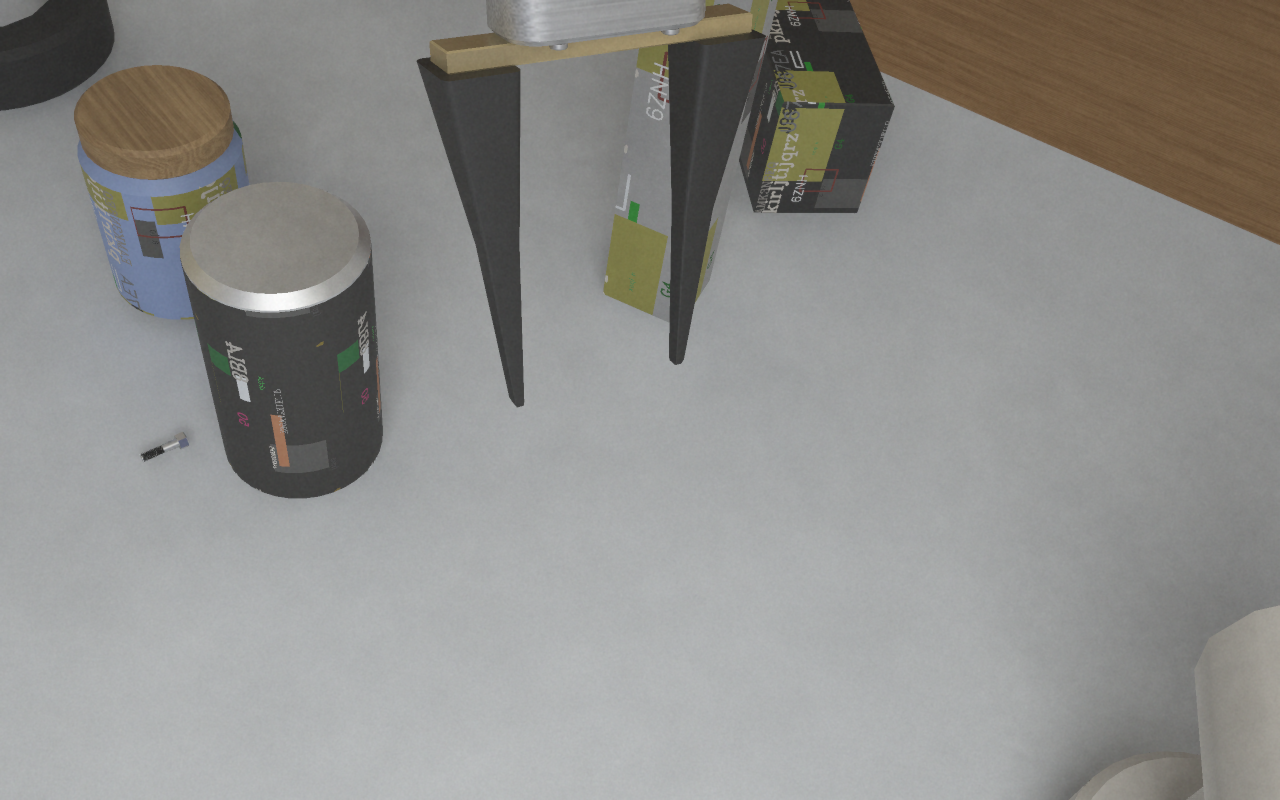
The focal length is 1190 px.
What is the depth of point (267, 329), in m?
0.413
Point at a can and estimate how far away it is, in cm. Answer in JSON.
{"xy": [288, 335], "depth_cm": 41.7}
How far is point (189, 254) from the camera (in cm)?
41.4
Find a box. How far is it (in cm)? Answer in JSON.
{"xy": [814, 112], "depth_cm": 60.2}
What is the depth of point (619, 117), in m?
0.690
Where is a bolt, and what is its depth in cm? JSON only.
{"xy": [167, 447], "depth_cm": 50.1}
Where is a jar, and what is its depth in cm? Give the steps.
Pixel: (155, 173)
Endpoints: (95, 212), (246, 167)
Apparent size = sqrt((246 - 95)^2 + (212 - 167)^2) = 158 px
Physical size: about 6.5 cm
Depth = focal length * physical size / apparent size = 1190 * 6.5 / 158 = 49.0 cm
